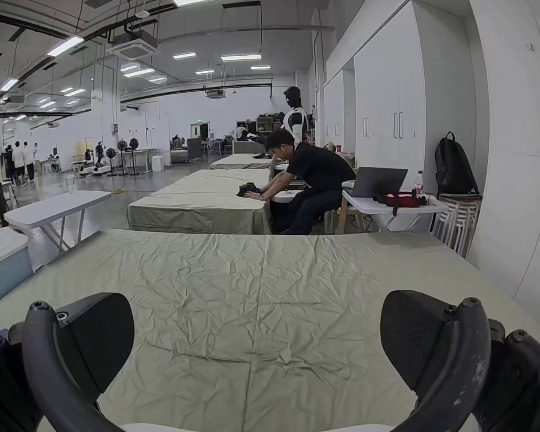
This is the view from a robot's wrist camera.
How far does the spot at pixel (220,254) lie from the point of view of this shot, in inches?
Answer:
37.8
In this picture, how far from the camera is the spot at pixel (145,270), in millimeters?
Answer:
796
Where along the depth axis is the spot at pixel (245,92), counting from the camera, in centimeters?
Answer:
671.4
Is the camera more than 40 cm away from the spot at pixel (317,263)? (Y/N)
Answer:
Y.
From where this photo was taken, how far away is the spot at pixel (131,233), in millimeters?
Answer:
1099
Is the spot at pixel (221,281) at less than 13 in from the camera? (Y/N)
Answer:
N.
